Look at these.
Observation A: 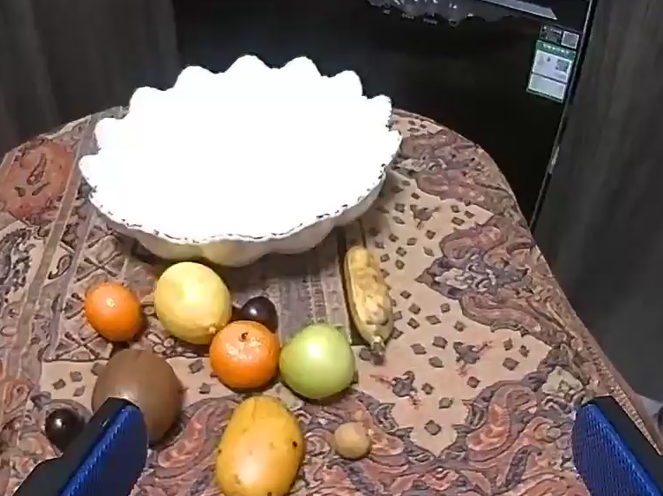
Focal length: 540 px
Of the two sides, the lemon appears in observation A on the left.
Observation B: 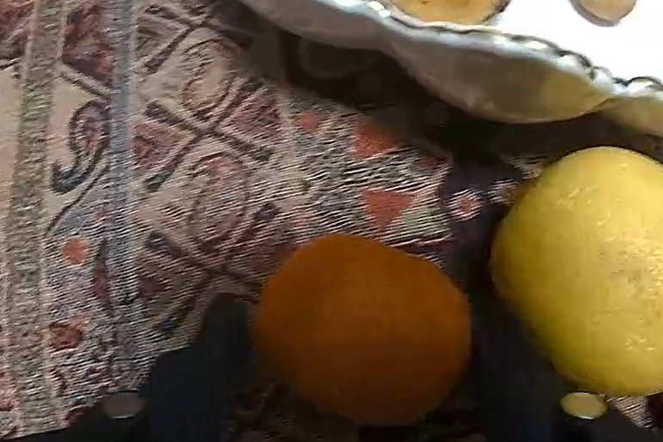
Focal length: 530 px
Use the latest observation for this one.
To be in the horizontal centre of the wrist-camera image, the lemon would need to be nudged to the left.
